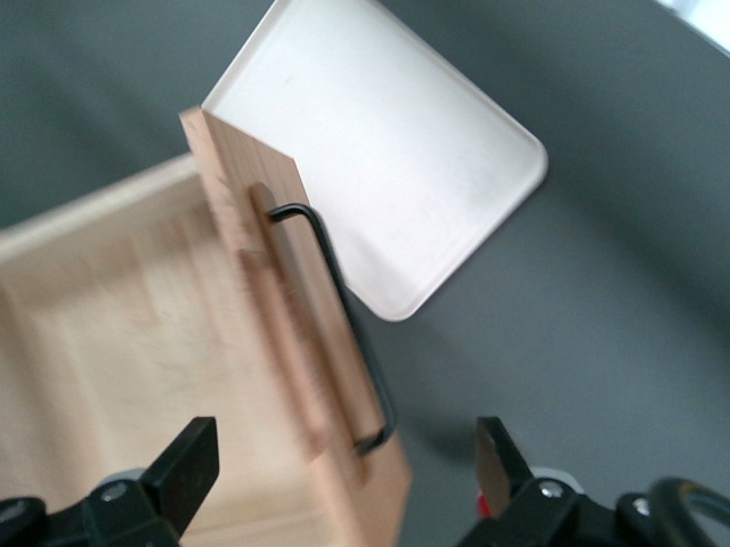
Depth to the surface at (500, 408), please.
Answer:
20.6 in.
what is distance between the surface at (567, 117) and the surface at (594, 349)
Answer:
10.3 in.
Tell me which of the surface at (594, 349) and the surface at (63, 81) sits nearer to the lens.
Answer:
The surface at (594, 349).
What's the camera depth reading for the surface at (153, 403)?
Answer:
14.3 in.
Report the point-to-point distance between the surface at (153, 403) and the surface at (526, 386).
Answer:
15.6 in.
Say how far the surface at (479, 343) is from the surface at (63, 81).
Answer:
27.3 in.
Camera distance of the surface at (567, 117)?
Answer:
19.0 in.
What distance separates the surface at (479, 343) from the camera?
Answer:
20.6 in.
